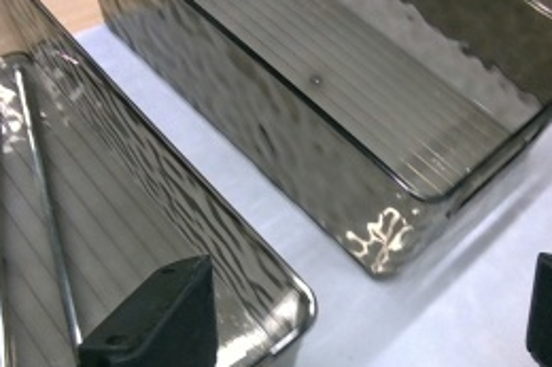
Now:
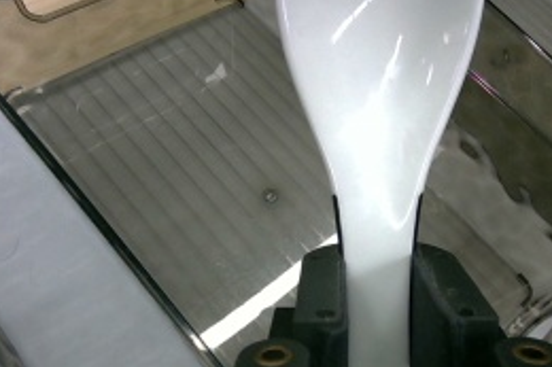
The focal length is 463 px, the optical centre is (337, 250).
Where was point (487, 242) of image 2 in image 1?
[489, 113]
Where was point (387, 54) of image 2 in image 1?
out of view
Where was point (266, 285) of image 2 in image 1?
hidden
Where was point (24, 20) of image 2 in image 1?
out of view
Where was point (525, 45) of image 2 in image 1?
out of view
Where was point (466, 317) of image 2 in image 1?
on the gripper
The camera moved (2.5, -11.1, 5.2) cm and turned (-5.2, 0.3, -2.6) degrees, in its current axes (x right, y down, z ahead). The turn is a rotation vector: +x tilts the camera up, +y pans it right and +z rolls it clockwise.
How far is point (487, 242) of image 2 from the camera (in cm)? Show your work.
In image 1: (489, 113)
Lens distortion: small
Corrected for the turn = (489, 113) rotated by (5.2, -0.3, 2.6) degrees = (498, 74)
Shift in y = 74 - 242 = -168 px
Pixels from centre = 74 - 250 = -176 px
Depth = (focal length × move down - pixels from centre × move ahead) / shift = (463 × (-11.1) - (-176) × 5.2) / (-168) = (-5139.3 - (-915.2)) / (-168) = -4224.1 / (-168) = 25.1 cm
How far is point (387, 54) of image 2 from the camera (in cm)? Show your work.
In image 1: out of view, so can't triangulate
Estimated depth ≈ 8.5 cm
